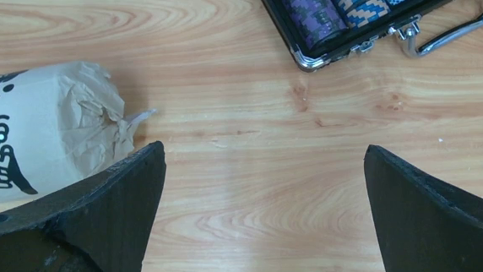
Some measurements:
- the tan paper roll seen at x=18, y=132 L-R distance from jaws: Left by 17 centimetres
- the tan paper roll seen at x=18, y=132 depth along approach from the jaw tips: 6 centimetres
